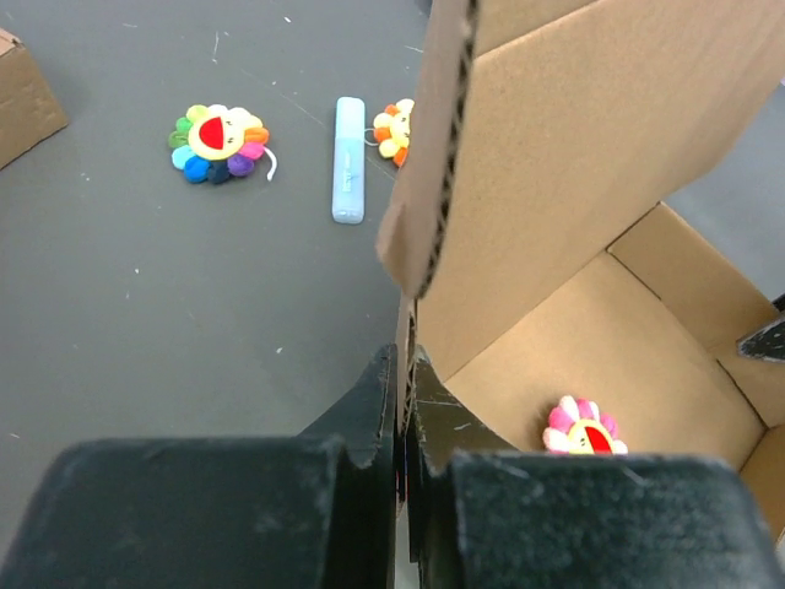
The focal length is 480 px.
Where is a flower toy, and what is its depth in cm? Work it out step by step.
Position in the image: (216, 141)
Edges: (170, 146), (266, 141)
Size in the image = √((266 - 170)² + (146 - 141)²) = 96 px
Physical size ≈ 7.0 cm
Depth = focal length × physical size / size in the image = 480 × 7.0 / 96 = 35.0 cm
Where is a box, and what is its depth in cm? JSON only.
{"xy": [644, 330], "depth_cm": 36.4}
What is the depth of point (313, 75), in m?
0.425
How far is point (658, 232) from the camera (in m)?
0.351
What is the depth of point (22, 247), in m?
0.298
